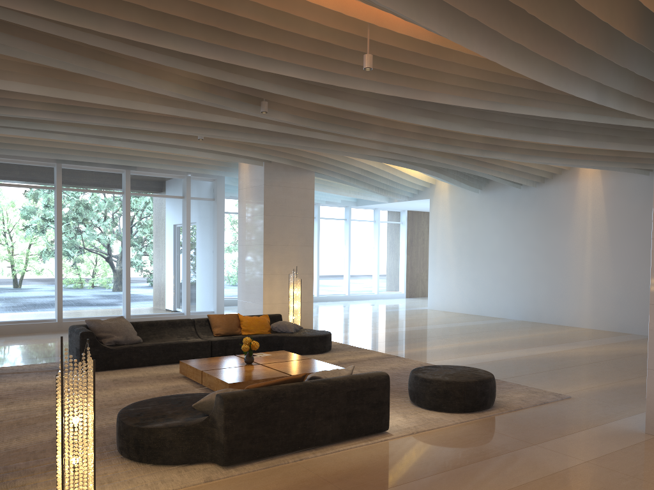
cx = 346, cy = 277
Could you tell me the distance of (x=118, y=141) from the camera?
32.0 ft

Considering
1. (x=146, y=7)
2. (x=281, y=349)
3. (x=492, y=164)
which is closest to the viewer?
(x=146, y=7)

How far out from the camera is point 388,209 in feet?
72.6

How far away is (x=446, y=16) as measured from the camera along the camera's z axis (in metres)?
4.69

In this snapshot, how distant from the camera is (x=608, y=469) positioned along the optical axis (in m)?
4.50

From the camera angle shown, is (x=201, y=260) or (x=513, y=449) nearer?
(x=513, y=449)

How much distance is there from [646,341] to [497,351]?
3.74 metres

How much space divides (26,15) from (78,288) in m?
8.64

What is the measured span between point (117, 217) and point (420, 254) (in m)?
13.2

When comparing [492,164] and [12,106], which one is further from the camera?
[492,164]

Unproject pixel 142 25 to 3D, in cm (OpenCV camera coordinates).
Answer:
(-177, -218, 490)

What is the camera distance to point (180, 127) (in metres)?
8.48

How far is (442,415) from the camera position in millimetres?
5931

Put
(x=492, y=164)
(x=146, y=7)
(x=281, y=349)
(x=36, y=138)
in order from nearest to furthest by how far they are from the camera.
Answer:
(x=146, y=7) < (x=281, y=349) < (x=36, y=138) < (x=492, y=164)

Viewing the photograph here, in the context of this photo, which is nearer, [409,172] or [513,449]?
[513,449]

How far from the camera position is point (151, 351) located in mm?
8255

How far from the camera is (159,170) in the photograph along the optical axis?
510 inches

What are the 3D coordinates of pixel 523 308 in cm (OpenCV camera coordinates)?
(471, 82, 1510)

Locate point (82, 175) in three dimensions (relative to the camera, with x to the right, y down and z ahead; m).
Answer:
(-5.69, -2.20, 12.22)

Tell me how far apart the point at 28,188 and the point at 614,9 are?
11094mm

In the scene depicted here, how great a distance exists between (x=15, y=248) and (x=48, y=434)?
7.82 metres

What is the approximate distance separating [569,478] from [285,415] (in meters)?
2.26

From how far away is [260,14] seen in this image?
5055mm
